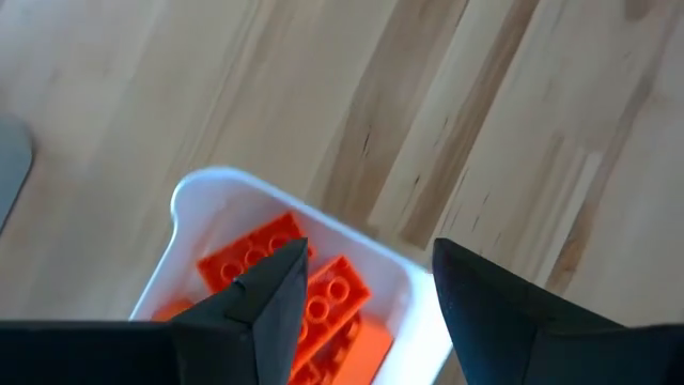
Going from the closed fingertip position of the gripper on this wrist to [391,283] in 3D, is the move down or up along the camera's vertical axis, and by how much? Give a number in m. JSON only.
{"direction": "down", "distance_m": 0.040}

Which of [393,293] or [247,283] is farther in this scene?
[393,293]

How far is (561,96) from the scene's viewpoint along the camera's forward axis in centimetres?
23.9

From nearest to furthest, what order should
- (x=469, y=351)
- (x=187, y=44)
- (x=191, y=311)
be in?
(x=191, y=311), (x=469, y=351), (x=187, y=44)

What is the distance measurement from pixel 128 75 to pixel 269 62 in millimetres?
92

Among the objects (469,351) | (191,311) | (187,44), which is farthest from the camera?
(187,44)

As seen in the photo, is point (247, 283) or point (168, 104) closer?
point (247, 283)

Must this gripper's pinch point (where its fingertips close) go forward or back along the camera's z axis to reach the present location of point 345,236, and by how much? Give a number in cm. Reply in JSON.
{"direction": "forward", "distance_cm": 12.0}

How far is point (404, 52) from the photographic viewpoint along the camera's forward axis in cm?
23.2

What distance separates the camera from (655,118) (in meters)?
0.243

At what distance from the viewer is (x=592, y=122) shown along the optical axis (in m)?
0.240

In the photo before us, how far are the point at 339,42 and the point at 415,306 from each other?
184 millimetres

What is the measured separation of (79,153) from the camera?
22.3cm

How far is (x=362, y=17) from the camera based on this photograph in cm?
23.0

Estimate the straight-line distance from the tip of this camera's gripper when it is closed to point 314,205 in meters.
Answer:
0.126

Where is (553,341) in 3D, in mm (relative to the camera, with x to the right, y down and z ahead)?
(34, 24, 56)

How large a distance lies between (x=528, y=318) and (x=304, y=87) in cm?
20.1

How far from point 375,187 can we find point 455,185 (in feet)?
0.182

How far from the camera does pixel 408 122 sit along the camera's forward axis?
23.4 centimetres

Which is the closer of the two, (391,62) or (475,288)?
(475,288)

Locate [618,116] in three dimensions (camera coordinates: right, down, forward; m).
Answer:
(0.193, -0.056, 0.241)

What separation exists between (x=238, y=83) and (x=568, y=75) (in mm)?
226

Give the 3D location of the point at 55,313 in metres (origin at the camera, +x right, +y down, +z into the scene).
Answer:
(-0.192, 0.078, 0.227)

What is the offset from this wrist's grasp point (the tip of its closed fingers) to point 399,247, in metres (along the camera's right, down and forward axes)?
(0.027, 0.016, 0.125)

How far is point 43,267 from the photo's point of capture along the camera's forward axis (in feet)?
0.737

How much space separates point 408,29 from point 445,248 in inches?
7.30

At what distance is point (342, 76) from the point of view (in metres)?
0.231
